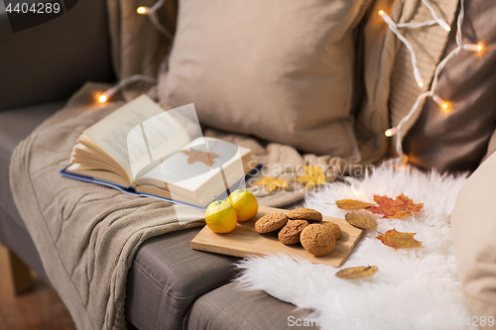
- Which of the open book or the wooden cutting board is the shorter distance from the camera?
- The wooden cutting board.
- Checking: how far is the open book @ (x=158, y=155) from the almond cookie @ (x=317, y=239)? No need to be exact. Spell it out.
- Three hundred fifty-four millimetres.
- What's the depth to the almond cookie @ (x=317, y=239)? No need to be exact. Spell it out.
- Eight hundred eighty-six millimetres.
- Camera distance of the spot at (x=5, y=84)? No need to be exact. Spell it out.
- One thousand three hundred fifty-seven millimetres.
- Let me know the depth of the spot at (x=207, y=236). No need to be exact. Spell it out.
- Nine hundred fifty-six millimetres.
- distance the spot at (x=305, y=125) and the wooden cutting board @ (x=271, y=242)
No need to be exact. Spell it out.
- Three hundred twenty-six millimetres.
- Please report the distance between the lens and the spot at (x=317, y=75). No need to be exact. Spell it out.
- One thousand one hundred seventy-eight millimetres.
